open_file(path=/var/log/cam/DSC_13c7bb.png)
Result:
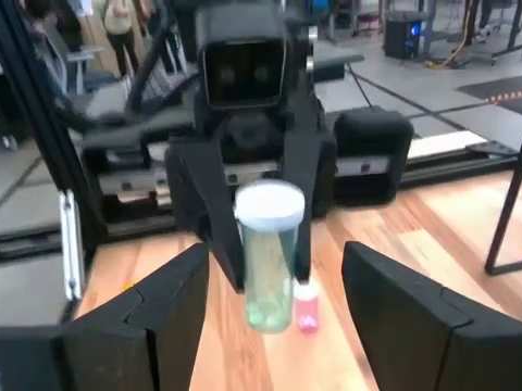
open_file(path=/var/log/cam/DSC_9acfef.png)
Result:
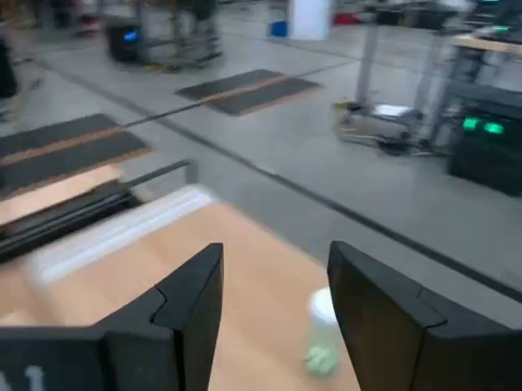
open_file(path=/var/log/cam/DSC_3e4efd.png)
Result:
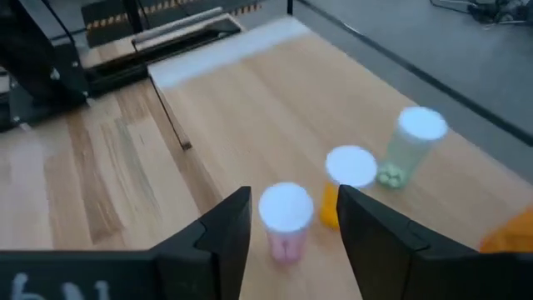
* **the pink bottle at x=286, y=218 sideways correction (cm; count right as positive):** -0.3
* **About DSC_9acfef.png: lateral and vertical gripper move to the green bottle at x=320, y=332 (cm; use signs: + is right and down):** (3.8, 10.7)
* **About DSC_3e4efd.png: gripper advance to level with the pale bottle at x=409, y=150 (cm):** 6.0
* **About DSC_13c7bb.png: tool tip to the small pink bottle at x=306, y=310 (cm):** 29.8
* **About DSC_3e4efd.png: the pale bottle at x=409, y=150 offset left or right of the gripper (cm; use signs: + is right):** 7.5
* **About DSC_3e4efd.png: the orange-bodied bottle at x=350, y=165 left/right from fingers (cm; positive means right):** 3.2
